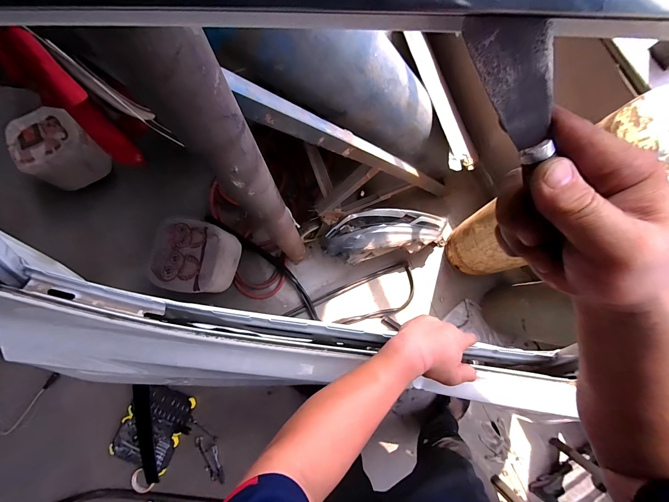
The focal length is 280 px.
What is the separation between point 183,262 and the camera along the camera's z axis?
1083mm

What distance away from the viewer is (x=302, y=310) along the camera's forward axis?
1.290 meters

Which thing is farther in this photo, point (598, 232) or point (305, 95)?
point (305, 95)

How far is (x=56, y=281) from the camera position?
439mm

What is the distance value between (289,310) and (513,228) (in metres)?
1.185

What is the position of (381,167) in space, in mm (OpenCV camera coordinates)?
(141, -249, 840)

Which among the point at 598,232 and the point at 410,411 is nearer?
the point at 598,232

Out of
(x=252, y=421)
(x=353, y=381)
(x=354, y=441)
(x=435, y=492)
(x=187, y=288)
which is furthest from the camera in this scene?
(x=252, y=421)

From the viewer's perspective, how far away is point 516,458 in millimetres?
1158

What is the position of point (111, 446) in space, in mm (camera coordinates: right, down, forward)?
(-915, 800, 1150)

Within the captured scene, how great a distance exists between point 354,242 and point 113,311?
2.790 feet

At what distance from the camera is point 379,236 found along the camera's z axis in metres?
1.138

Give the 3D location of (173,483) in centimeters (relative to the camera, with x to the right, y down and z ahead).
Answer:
(-65.6, 94.7, 114.3)

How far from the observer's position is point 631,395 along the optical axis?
0.225 m

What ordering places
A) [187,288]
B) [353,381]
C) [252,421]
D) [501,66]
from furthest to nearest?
[252,421] > [187,288] > [353,381] > [501,66]

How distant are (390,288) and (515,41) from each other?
1244mm

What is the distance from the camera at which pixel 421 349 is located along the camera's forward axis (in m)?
0.401

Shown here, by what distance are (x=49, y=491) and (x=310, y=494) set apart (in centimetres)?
181.5

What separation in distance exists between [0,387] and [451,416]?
6.174 feet

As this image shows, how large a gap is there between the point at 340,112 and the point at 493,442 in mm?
1399

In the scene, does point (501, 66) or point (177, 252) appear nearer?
point (501, 66)

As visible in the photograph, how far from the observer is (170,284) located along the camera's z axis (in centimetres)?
107.2

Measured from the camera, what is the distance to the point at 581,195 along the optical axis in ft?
0.514
